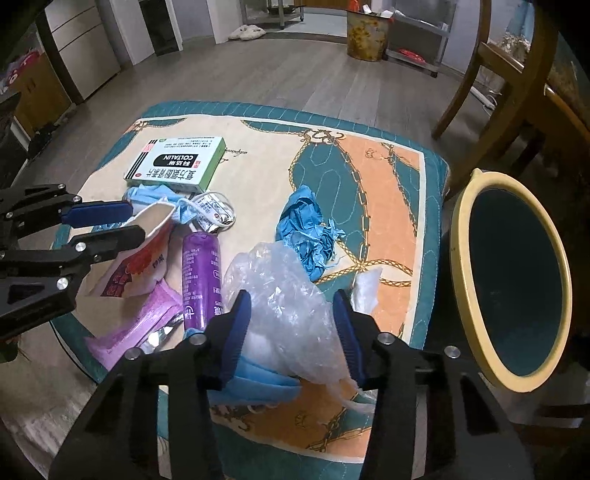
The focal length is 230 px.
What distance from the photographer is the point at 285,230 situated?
184mm

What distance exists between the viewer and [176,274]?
19.0cm

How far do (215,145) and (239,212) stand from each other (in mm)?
89

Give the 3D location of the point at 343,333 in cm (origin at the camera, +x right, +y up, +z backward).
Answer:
(2.3, -4.1, -9.4)

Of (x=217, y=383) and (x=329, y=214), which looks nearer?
(x=217, y=383)

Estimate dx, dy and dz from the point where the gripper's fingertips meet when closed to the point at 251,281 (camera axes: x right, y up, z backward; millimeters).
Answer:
(-26, 12, -6)

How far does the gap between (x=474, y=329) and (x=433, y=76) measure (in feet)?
4.608

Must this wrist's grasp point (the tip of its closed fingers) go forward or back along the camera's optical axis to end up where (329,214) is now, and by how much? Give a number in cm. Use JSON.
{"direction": "forward", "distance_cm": 7.9}

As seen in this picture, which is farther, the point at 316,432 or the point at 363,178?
the point at 363,178

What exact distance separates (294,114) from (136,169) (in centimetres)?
22.1

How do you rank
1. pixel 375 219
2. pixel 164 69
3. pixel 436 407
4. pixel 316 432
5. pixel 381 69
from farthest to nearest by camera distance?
pixel 164 69
pixel 381 69
pixel 375 219
pixel 316 432
pixel 436 407

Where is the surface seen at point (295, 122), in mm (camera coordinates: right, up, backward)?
(5, 153, -265)

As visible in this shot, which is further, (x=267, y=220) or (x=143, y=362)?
(x=267, y=220)

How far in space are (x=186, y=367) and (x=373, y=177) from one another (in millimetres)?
229

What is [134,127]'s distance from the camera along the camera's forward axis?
30.3 centimetres

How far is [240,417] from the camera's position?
0.438ft

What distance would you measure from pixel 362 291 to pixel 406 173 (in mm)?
153

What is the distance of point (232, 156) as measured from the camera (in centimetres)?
24.7

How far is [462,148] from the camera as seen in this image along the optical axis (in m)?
0.578

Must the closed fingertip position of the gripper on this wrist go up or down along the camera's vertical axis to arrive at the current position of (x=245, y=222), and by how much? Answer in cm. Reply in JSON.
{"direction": "up", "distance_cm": 5.5}

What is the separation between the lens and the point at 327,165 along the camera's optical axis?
0.232 m

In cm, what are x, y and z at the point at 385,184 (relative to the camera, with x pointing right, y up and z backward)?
(9.6, 6.0, -21.7)

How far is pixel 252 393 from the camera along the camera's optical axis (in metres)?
0.103

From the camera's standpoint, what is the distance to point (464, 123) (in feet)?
2.121

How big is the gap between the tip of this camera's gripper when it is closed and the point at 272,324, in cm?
1.7

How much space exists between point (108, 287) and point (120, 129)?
1.037 m

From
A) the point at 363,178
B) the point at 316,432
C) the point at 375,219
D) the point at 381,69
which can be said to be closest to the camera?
the point at 316,432
